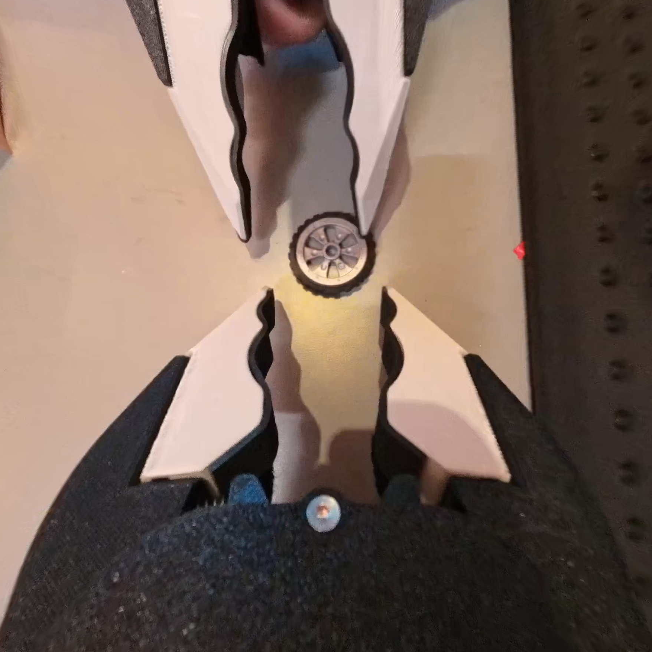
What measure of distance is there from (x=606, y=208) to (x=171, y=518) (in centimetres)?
20.9

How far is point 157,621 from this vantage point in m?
0.041

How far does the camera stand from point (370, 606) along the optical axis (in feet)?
0.137

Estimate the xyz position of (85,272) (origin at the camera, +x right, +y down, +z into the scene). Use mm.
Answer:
(-136, -31, 171)

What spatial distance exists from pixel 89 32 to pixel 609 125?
1.029 ft

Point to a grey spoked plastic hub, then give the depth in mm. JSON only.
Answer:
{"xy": [332, 254], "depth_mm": 166}

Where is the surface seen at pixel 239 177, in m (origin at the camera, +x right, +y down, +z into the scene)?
(-0.037, -0.065, 0.130)

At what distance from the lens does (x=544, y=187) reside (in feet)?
0.502

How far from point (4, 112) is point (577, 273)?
342 millimetres

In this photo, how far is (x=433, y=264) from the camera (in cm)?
16.4

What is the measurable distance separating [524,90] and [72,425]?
30.7 centimetres

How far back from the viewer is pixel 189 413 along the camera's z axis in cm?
7.4

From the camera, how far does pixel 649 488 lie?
125 millimetres

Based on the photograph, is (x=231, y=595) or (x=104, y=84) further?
(x=104, y=84)

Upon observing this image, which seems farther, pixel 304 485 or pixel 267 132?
pixel 267 132

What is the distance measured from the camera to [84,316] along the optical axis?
167 millimetres

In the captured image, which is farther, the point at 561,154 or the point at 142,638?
the point at 561,154

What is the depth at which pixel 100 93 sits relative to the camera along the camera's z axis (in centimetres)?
18.7
